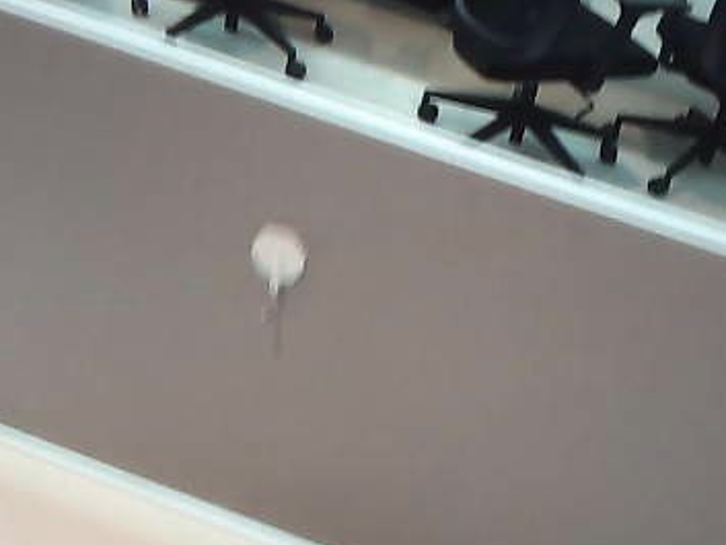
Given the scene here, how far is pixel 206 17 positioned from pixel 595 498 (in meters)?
3.086

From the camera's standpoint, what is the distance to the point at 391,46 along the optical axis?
3587 millimetres

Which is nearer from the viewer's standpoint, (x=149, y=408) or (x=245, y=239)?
(x=245, y=239)

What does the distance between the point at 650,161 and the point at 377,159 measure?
2.891m

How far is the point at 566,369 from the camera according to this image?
488mm

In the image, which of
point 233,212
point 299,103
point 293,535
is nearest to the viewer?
point 299,103

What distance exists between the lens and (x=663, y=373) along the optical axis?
46.7cm

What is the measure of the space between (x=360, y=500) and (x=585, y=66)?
2364 mm

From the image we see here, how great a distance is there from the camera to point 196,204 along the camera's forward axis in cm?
52.1

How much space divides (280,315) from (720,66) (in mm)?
2675

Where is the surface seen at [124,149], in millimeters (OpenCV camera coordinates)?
(-126, -65, 520)

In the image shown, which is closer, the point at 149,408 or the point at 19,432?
the point at 149,408

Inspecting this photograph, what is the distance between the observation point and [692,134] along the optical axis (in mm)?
3210

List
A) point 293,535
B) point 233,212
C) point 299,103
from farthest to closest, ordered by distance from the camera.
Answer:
point 293,535
point 233,212
point 299,103

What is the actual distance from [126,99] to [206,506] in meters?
0.296

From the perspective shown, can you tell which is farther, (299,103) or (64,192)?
(64,192)

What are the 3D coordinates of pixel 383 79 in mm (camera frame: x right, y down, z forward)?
(75, -674, 3317)

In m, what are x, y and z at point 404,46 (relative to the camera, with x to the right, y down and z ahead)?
(0.160, -0.857, 3.609)

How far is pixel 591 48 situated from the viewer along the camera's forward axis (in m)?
2.723

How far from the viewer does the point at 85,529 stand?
2.150 feet

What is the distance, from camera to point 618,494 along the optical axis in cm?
51.9

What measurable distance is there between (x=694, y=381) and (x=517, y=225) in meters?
0.123

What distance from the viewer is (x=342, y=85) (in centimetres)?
322.6
